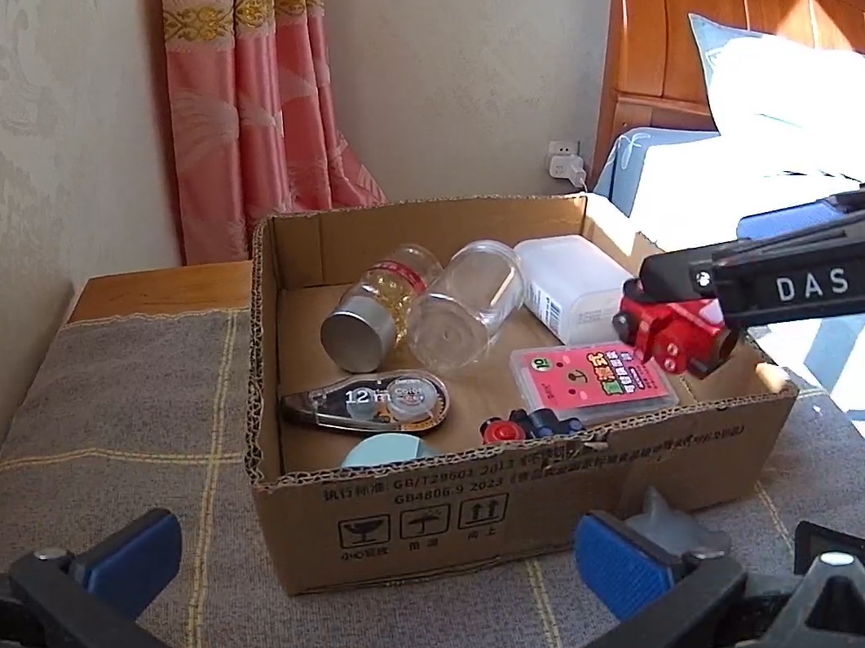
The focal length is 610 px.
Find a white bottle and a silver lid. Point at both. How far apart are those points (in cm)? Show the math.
White bottle: pixel (573, 281), depth ~ 35.8 cm
Silver lid: pixel (355, 329), depth ~ 33.6 cm
Gap across the image ~ 13.6 cm
Depth gap = 35.8 - 33.6 = 2.2 cm
Straight-line distance = sqrt(gap across the image**2 + depth gap**2) = sqrt(13.6**2 + 2.2**2) = 13.8 cm
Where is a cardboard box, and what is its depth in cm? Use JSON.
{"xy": [474, 506], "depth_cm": 23.7}
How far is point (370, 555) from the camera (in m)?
0.25
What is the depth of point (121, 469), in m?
0.31
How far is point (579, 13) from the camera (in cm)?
124.7
